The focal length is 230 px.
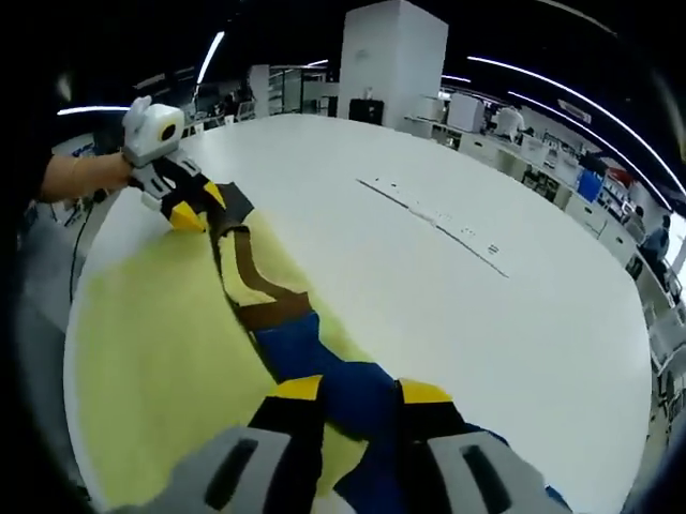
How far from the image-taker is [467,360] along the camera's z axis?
15.7cm

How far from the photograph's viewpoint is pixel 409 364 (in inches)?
6.06

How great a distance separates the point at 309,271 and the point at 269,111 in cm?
657.1

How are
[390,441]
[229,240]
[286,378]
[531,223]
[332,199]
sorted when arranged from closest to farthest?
1. [390,441]
2. [286,378]
3. [229,240]
4. [332,199]
5. [531,223]

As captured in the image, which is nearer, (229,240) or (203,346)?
(203,346)

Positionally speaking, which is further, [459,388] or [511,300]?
[511,300]

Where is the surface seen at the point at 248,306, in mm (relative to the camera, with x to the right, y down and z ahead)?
(-84, 26, 164)

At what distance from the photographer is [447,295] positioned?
0.675 ft

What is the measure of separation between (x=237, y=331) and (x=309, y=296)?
66 millimetres

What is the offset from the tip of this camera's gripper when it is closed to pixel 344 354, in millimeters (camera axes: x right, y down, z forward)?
(-18, 0, 18)

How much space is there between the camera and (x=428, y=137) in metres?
2.603

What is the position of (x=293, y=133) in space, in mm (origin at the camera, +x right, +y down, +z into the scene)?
(-239, -549, 737)

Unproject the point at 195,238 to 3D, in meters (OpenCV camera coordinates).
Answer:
(-0.198, -0.044, 0.230)

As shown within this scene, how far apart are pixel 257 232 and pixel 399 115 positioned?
9.088 ft

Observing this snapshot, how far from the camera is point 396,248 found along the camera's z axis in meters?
0.249

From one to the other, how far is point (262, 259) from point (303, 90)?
6.871m

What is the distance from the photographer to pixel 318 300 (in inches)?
7.11

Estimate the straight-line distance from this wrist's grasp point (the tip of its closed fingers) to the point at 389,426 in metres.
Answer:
0.039

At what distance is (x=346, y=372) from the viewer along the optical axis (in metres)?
0.128

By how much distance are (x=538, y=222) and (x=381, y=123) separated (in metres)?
2.455

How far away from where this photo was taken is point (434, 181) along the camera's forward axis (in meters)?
0.425

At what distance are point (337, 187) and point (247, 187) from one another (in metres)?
0.161

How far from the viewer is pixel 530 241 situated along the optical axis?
0.305 meters

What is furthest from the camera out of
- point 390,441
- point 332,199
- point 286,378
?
point 332,199

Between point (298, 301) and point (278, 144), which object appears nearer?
point (298, 301)

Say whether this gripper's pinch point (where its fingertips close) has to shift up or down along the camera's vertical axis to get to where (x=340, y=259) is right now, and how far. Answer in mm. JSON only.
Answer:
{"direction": "up", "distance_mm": 69}

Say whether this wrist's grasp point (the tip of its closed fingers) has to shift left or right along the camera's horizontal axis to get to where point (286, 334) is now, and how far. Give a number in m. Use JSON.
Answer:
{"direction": "left", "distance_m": 0.058}
